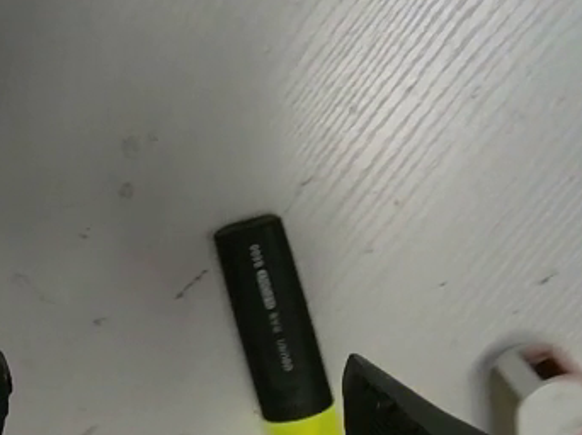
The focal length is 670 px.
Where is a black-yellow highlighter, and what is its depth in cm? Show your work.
Location: (303, 422)
Edge pixels: (249, 363), (317, 342)
Span in the image = √((317 - 249)² + (363 - 342)²) = 71 px
Actual span ≈ 2.5 cm
Depth = focal length × actual span / span in the image = 670 × 2.5 / 71 = 23.6 cm
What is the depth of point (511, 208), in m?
0.225
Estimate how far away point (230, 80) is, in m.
0.212
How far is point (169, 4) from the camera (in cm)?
20.3
